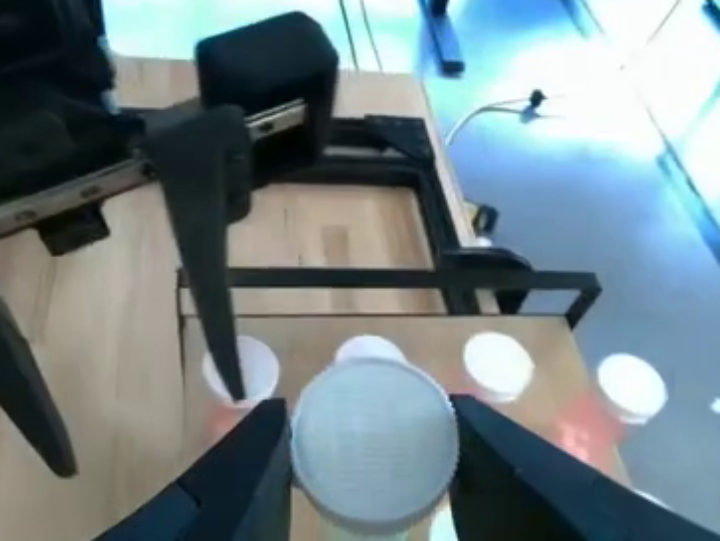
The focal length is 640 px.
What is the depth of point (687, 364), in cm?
164.4
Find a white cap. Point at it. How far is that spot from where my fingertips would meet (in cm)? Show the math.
Where the fingertips would meet: pixel (374, 421), depth ≈ 10.9 cm
White cap: pixel (496, 359), depth ≈ 24.2 cm
Ahead = object depth - fingertip depth = 24.2 - 10.9 = 13.3 cm
Right of the fingertips ≈ 5.9 cm
Down from the fingertips ≈ -0.1 cm
Distance = √(ahead² + right² + down²) = √(13.3² + 5.9² + (-0.1)²) = 14.6 cm
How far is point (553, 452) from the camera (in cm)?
8.2
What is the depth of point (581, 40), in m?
2.644
